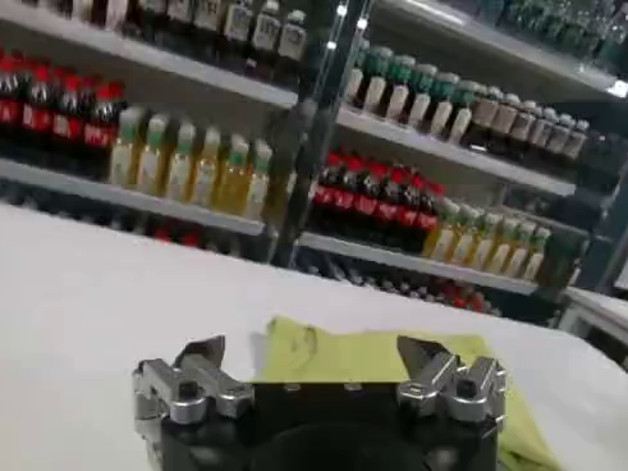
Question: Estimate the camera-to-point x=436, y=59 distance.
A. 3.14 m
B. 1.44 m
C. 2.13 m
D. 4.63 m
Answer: B. 1.44 m

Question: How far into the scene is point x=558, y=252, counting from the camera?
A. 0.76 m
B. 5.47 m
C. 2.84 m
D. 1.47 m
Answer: D. 1.47 m

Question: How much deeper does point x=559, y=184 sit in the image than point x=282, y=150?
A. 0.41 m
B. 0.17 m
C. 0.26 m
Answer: C. 0.26 m

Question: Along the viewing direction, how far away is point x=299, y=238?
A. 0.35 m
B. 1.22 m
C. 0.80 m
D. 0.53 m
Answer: B. 1.22 m

